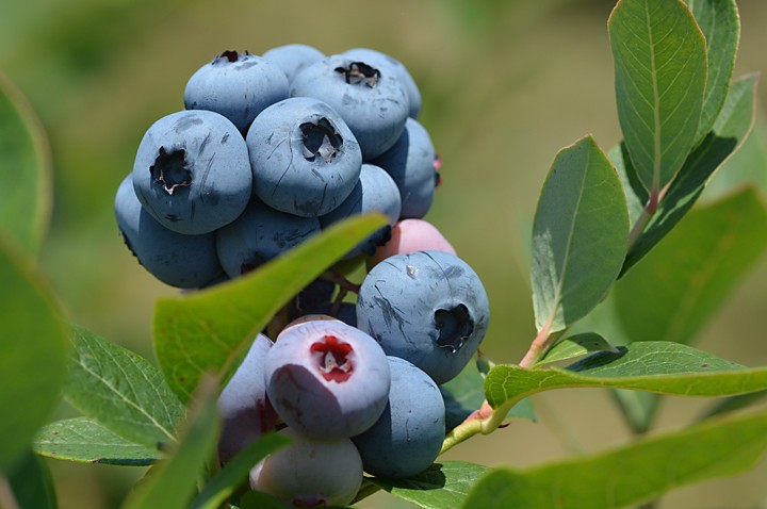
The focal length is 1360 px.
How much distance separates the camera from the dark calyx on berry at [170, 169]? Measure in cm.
~16.8 centimetres
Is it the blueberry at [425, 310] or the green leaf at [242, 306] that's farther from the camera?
The blueberry
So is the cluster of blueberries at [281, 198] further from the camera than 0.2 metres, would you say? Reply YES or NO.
NO
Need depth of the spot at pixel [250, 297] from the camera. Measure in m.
~0.140 metres
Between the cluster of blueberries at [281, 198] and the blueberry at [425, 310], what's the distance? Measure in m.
~0.023 metres
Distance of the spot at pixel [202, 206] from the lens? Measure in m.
~0.167 metres
